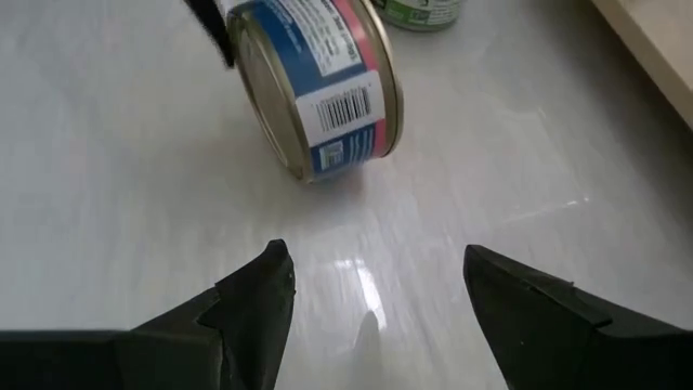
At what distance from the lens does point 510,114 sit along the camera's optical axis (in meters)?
0.23

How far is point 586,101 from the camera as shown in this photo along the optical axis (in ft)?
0.83

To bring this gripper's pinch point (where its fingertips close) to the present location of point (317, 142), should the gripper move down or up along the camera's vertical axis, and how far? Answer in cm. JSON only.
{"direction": "up", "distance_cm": 3.8}

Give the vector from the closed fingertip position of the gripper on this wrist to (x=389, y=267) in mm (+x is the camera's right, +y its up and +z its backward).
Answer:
(7, -16, -66)

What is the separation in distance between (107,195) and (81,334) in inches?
6.37

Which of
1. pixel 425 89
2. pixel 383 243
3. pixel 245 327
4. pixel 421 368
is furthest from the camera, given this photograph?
pixel 425 89

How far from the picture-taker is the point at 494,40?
10.42 inches

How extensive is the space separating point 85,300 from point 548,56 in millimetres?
327

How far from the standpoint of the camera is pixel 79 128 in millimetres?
178

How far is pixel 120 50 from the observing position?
0.20 meters

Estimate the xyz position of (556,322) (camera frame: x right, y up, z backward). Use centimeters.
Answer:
(3.9, -2.4, -6.6)

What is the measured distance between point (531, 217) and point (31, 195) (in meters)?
0.26

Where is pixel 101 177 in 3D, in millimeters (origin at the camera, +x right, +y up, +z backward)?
(-124, 10, -169)

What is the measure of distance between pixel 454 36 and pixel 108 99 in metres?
0.23

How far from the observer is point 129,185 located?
0.17m

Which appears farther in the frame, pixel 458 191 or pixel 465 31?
pixel 465 31

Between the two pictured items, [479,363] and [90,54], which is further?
[90,54]

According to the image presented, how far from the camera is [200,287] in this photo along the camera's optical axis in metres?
0.16

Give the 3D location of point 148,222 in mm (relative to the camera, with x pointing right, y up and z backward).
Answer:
(-97, -12, -164)

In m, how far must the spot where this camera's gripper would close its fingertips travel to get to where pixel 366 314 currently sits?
0.07

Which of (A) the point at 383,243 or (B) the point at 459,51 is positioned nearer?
(A) the point at 383,243

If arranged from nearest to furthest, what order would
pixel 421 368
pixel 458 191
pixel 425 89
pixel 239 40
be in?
pixel 239 40 → pixel 421 368 → pixel 458 191 → pixel 425 89

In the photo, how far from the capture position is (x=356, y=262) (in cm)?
17.3

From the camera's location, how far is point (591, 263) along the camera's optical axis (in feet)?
0.64

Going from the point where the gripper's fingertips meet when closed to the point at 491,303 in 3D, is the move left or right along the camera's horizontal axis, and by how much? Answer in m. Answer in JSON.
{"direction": "right", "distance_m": 0.024}

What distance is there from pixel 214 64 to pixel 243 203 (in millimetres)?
94

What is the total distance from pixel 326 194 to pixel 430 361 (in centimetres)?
9.5
